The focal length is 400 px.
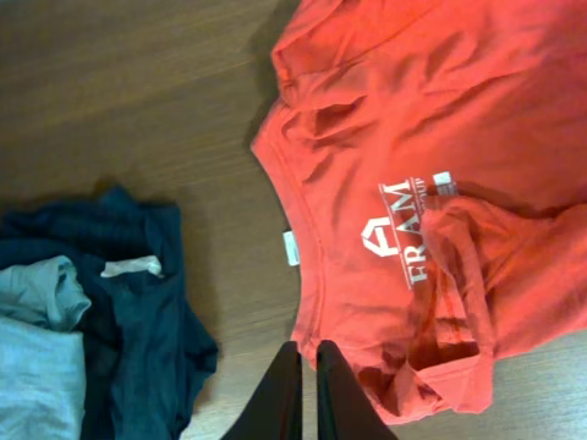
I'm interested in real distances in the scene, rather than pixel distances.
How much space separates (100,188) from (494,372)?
0.43m

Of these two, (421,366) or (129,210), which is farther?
(129,210)

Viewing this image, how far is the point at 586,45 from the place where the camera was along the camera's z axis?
0.33 m

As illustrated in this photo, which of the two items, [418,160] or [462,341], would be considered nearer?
[462,341]

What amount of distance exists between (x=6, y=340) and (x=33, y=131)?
220 mm

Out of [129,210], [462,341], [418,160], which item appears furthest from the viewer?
[129,210]

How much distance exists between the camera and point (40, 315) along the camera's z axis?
1.205 feet

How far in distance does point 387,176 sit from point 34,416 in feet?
1.24

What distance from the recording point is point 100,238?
40.1 cm

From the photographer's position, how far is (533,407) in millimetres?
359

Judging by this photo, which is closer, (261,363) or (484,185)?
(484,185)

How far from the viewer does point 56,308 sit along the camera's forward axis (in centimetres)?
36.5

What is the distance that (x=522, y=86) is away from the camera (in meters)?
0.34

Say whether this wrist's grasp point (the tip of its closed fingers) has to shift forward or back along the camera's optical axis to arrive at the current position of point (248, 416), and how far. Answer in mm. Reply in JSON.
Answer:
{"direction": "back", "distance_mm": 33}

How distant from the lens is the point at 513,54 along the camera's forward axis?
0.34 metres

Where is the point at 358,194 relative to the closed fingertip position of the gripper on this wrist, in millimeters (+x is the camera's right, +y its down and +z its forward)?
(58, -58, 277)

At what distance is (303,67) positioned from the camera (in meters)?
0.35

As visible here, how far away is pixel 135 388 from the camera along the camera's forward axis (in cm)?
35.3

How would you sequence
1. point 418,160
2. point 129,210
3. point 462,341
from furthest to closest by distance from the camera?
point 129,210, point 418,160, point 462,341

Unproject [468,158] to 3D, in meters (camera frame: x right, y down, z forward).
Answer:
(0.161, -0.057, 0.356)

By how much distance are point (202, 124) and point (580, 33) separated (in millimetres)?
354

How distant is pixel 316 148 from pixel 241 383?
0.25 m

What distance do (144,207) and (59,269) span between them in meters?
0.10

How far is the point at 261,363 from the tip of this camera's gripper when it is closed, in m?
0.33

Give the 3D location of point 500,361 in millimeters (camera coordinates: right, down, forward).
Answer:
(196, 133, 363)

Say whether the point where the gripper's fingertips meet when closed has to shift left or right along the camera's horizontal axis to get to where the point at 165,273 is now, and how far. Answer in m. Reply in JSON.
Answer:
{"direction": "left", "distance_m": 0.123}

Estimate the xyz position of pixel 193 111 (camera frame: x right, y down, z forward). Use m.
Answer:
(-0.099, -0.109, 0.404)
